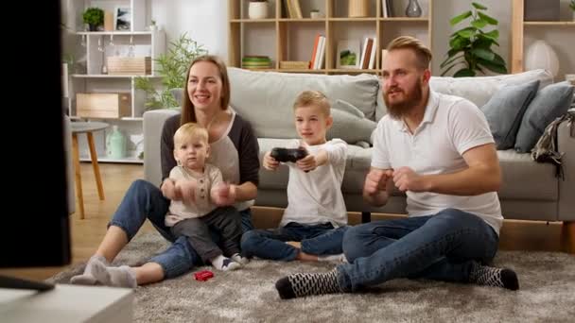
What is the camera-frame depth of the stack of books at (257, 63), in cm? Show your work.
Edge pixels: (241, 62), (272, 62)
True span parallel to the image plane ≈ 25.1 cm
Span in the image = 272 − 241 = 31 px
Focal length ≈ 750 px
Depth = focal length × true span / span in the image = 750 × 25.1 / 31 = 607.3 cm
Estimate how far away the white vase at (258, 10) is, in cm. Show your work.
Edge pixels: (247, 10), (268, 10)
True span parallel to the image plane ≈ 16.8 cm
Span in the image = 268 − 247 = 21 px
Depth = focal length × true span / span in the image = 750 × 16.8 / 21 = 600.0 cm
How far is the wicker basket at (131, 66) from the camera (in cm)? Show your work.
Edge pixels: (106, 65), (151, 66)
True span parallel to the image plane ≈ 38.8 cm
Span in the image = √((151 − 106)² + (66 − 65)²) = 45 px
Depth = focal length × true span / span in the image = 750 × 38.8 / 45 = 646.7 cm
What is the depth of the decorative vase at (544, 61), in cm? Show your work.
Edge pixels: (535, 40), (555, 77)
True span parallel to the image plane ≈ 30.9 cm
Span in the image = √((555 − 535)² + (77 − 40)²) = 42 px
Depth = focal length × true span / span in the image = 750 × 30.9 / 42 = 551.8 cm
